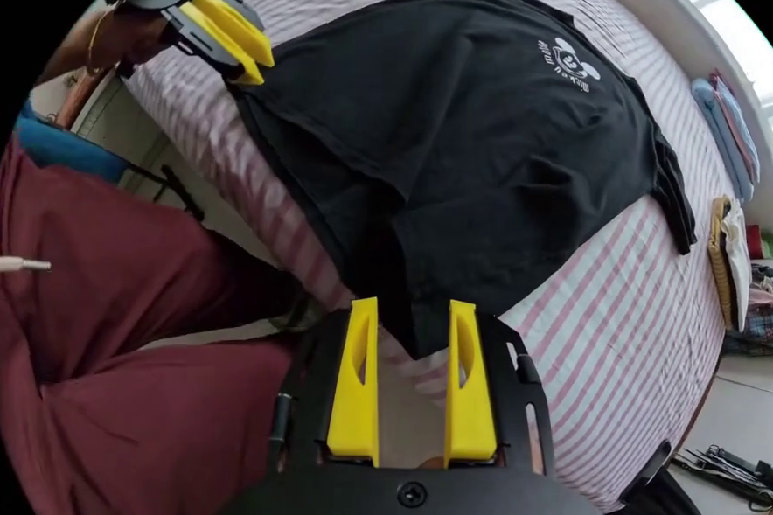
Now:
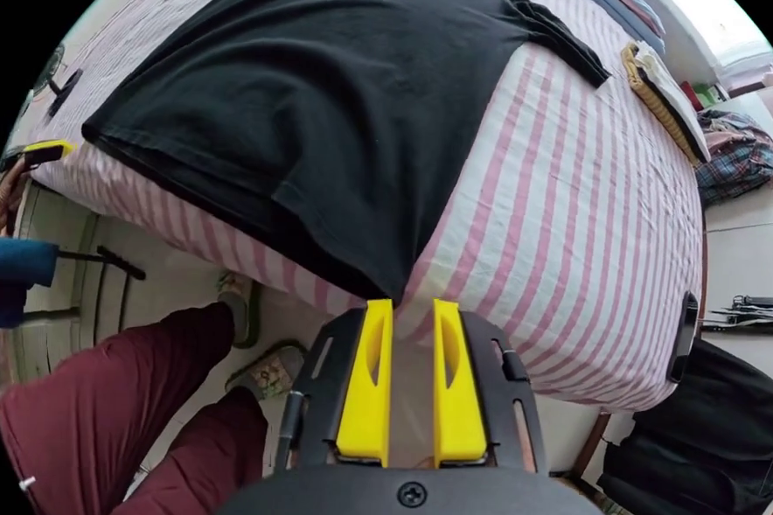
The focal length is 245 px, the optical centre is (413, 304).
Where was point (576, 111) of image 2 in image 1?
[653, 283]
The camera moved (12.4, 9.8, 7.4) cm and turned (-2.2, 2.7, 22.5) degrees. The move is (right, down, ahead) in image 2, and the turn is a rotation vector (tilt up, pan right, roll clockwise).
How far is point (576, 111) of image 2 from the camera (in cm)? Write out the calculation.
In image 1: (653, 283)
Lens distortion: too large to triangulate
Depth by eye ≈ 28.5 cm
